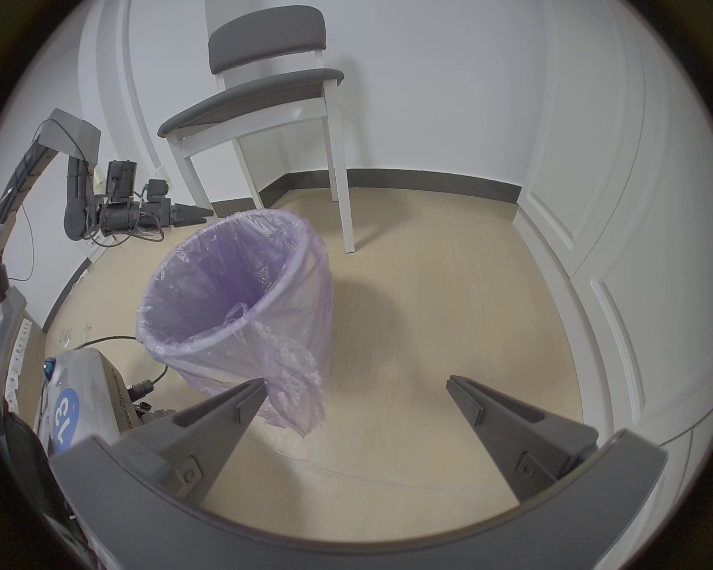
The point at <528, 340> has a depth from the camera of 13 inches.
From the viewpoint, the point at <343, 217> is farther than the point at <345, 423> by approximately 8 inches.
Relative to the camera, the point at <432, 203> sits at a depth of 29 inches.
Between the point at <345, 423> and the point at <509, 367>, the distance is 13 inches.
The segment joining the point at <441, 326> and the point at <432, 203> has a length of 23 inches.
